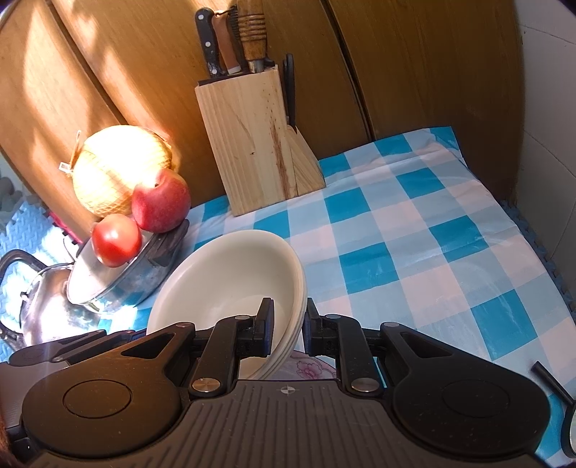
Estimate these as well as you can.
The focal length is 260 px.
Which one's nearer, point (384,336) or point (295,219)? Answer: point (384,336)
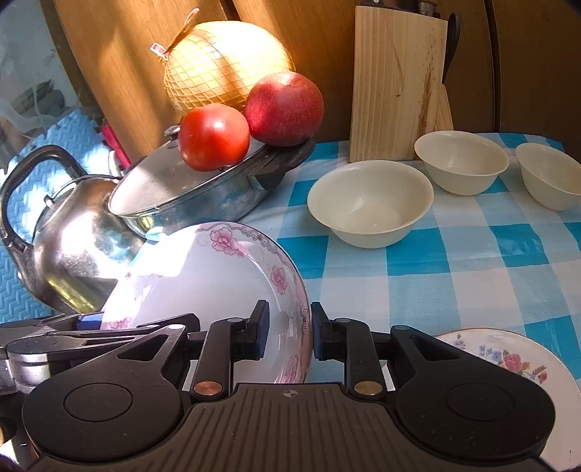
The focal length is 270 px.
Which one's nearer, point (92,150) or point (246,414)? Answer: point (246,414)
